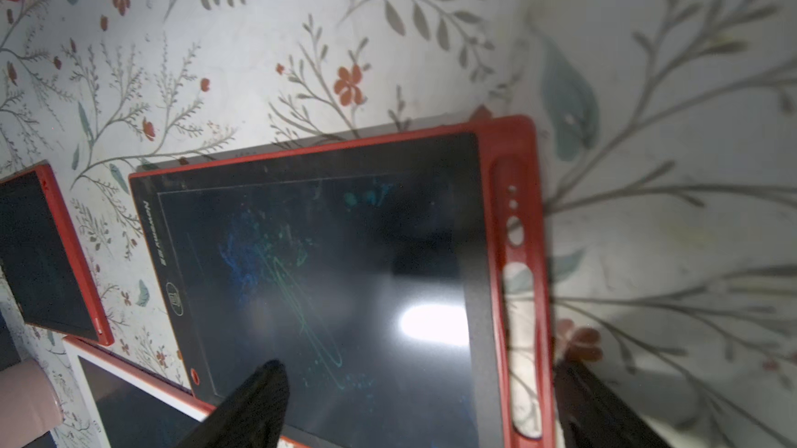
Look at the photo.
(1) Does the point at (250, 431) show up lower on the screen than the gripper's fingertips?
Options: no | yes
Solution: yes
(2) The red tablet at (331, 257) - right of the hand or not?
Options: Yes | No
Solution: No
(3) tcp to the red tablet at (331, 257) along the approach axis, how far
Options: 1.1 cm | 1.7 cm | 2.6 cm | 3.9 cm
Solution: 3.9 cm
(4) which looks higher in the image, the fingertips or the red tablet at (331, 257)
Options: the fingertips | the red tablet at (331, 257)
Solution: the red tablet at (331, 257)
